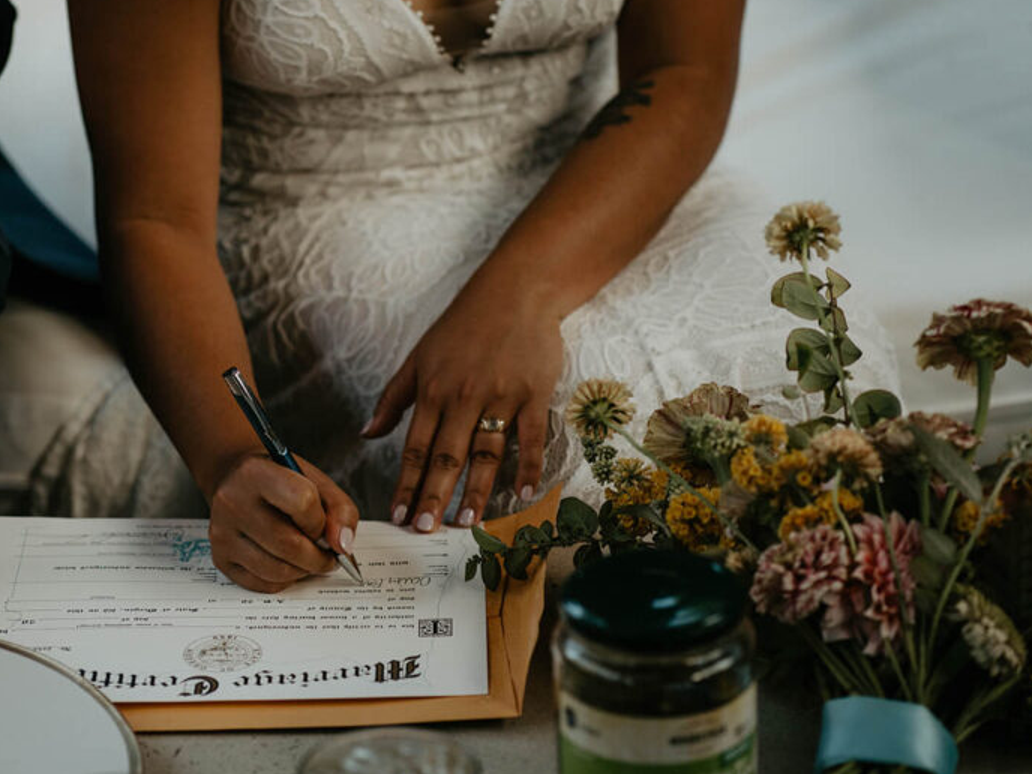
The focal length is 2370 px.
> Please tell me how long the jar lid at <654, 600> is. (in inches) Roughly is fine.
Approximately 3 in.
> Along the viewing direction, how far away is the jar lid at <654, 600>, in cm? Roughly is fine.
Approximately 101 cm.
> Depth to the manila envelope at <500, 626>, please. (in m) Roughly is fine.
Approximately 1.25 m.
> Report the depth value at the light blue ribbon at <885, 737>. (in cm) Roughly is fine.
Approximately 105 cm.
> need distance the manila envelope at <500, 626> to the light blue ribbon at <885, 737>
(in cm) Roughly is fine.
Approximately 25 cm.
